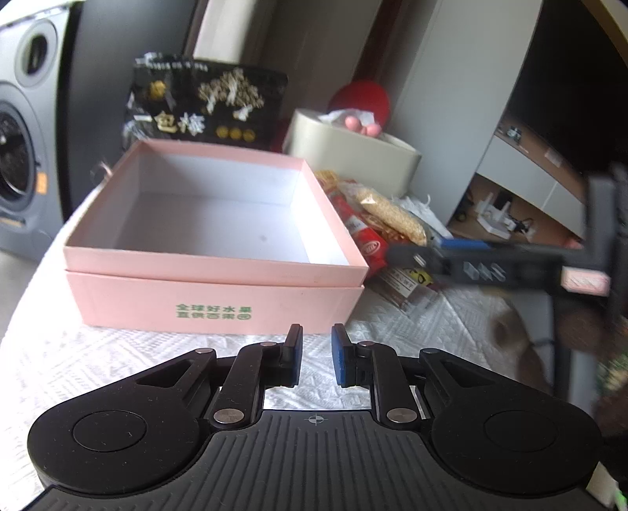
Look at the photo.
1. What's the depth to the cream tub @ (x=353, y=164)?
Approximately 0.457m.
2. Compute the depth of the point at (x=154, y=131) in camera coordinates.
Approximately 0.350m.
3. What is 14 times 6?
14 times 6 is 84.
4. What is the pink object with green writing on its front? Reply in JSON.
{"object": "open box"}
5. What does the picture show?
A robot gripper faces an empty open box on a cloth-covered table, with a tissue holder, snack packets and a black bag behind it in a home.
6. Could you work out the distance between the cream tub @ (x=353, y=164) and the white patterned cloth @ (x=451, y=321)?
Approximately 0.292m.
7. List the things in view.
Box, black bag, tissue holder, snack packets, tablecloth, washing machine, gripper
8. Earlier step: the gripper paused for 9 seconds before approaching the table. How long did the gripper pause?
The gripper paused for 9 seconds.
